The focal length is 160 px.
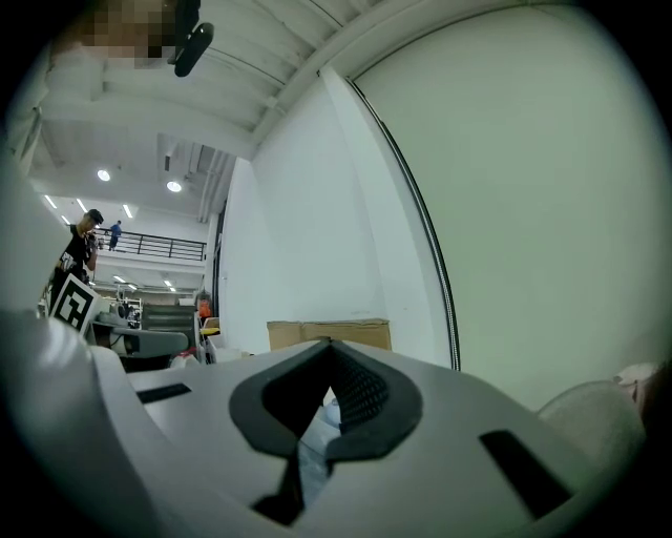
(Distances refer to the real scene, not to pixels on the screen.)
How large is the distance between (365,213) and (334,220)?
0.405ft

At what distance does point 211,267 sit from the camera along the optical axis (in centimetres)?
433.5

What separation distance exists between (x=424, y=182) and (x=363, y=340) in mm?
543

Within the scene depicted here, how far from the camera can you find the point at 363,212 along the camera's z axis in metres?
0.419

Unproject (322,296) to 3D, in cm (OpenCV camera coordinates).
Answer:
(-4.0, 9.7, 50.4)

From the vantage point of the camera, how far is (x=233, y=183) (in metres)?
2.095

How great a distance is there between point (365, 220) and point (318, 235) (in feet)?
0.643

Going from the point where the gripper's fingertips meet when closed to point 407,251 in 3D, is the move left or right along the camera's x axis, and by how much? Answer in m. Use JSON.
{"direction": "right", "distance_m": 0.154}

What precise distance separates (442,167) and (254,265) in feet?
3.565

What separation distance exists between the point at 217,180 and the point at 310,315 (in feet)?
16.684

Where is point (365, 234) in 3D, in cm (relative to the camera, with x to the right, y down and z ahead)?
(8.1, -8.5, 41.0)

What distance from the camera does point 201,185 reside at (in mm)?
3705

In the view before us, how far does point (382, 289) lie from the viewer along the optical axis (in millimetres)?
358

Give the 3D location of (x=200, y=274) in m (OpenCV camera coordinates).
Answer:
(-4.833, 0.286, 4.656)

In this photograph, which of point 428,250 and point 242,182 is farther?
point 242,182

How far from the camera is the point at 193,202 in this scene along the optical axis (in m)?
4.218

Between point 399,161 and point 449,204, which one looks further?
point 399,161

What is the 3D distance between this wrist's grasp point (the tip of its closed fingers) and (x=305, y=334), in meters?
0.432

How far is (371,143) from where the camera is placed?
1.256 ft

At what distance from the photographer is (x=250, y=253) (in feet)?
3.421

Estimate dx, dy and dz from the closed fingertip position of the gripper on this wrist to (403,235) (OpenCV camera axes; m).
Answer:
(0.149, -0.117, 0.205)

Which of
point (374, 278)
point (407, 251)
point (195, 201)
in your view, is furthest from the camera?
point (195, 201)

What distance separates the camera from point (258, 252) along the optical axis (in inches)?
36.57

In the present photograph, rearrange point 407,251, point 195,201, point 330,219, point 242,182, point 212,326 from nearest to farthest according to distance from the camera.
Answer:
point 407,251
point 330,219
point 242,182
point 212,326
point 195,201

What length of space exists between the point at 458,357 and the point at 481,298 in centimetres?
18.5

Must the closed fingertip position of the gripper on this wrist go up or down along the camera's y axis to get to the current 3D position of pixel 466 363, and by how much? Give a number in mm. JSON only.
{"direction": "down", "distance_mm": 230}
